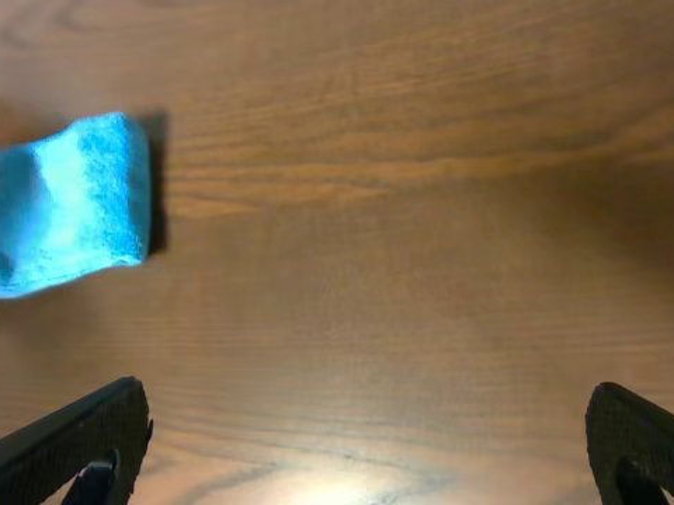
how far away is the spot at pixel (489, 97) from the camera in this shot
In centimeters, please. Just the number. 30.6
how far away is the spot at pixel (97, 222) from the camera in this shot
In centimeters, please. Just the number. 34.8
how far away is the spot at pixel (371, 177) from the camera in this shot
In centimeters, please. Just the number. 32.2
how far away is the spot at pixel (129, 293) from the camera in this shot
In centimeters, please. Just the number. 37.1
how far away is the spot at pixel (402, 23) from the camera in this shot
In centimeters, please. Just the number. 34.5
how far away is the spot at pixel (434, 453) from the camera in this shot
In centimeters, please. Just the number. 26.4
